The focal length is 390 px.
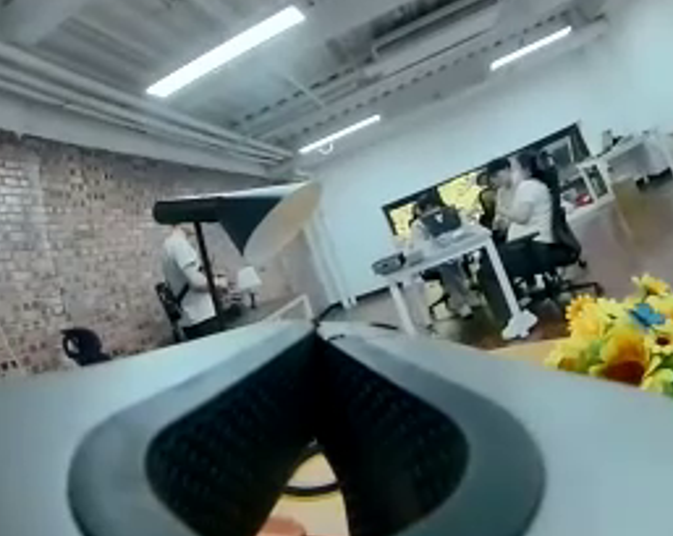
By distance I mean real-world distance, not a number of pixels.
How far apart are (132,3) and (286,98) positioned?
243.7cm

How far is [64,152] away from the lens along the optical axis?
2455 mm

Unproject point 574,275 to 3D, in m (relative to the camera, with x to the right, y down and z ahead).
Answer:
(1.995, 0.169, 3.177)

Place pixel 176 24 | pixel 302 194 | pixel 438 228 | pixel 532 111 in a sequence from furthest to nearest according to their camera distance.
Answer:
pixel 532 111, pixel 438 228, pixel 176 24, pixel 302 194

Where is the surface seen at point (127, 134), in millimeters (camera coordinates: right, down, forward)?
(-1879, -1082, 3091)

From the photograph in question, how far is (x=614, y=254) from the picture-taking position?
3.194 m

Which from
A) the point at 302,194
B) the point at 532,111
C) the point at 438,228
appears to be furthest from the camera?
the point at 532,111

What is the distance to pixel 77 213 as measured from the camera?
2.467 meters

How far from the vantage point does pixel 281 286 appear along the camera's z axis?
5.107m

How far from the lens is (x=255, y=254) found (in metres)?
0.597

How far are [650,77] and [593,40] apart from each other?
3.333 ft

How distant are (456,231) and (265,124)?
109.29 inches

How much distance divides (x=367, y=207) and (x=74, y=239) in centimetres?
372.8

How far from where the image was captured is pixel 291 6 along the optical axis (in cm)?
181.3

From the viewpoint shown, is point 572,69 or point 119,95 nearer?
point 119,95

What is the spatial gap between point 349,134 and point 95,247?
3591 mm

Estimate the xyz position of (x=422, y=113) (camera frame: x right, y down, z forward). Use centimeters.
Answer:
(118.6, -199.8, 490.2)

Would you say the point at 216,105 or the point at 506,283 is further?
the point at 216,105

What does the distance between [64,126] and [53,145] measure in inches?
6.81

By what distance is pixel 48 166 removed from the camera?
90.52 inches

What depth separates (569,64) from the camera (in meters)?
4.430

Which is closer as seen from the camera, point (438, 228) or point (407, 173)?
point (438, 228)

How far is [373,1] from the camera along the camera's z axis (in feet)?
8.597
